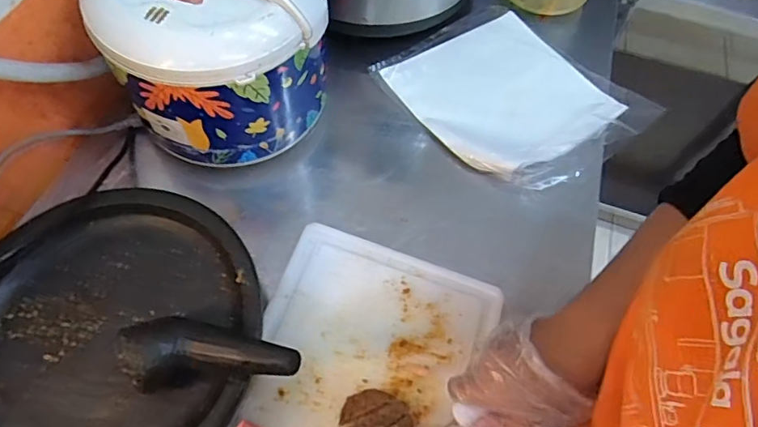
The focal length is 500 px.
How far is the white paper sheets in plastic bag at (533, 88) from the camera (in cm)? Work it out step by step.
Opposite edges: (369, 68), (661, 112)
Physical size ≈ 43.7 cm
Size in the image = sqrt((661 - 369)^2 + (112 - 68)^2) = 295 px
Depth = focal length * physical size / size in the image = 500 * 43.7 / 295 = 74.1 cm
